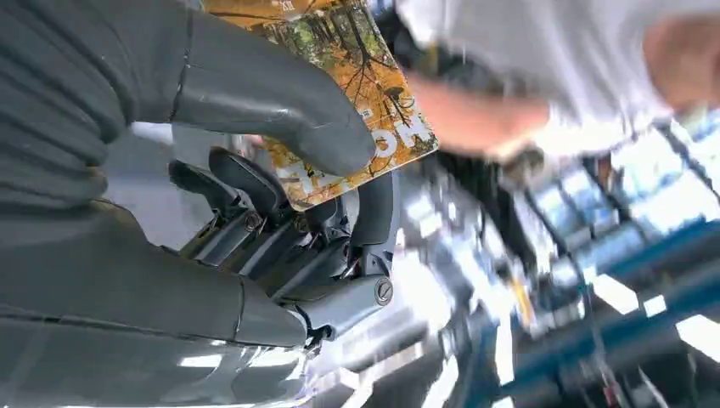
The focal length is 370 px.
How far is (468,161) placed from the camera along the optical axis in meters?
2.027

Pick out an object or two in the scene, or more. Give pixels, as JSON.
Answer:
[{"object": "orange printed card", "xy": [357, 76]}]

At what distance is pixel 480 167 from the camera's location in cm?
202.6
